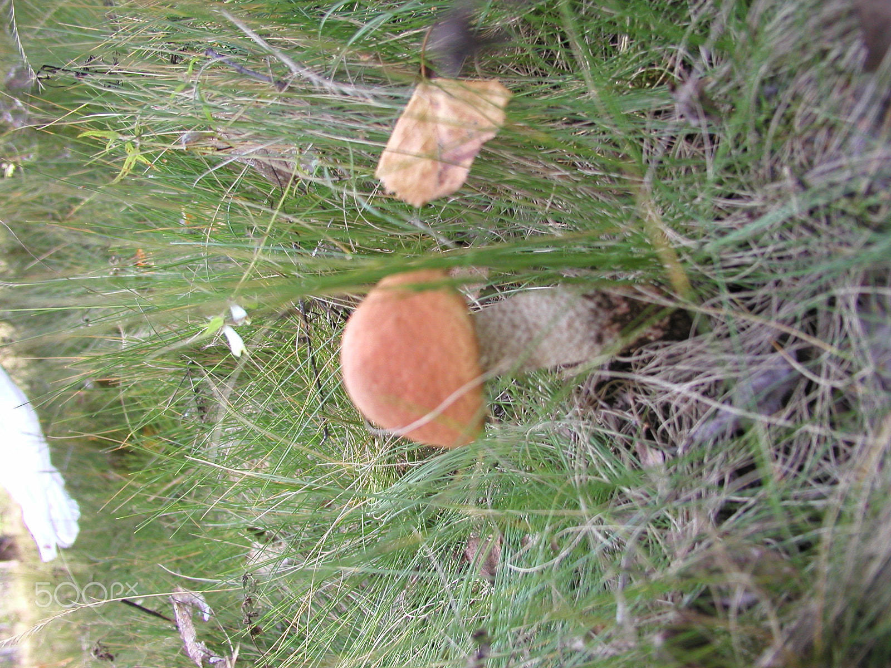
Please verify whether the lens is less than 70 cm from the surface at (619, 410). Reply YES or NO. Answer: YES
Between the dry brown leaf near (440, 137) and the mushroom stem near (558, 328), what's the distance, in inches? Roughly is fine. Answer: 3 in
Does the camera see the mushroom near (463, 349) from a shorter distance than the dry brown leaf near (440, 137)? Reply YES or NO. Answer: YES
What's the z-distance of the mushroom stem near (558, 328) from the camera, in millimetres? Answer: 235 mm
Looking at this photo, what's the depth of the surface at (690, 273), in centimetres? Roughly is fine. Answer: 24 cm
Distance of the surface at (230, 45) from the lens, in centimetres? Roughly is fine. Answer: 34 cm
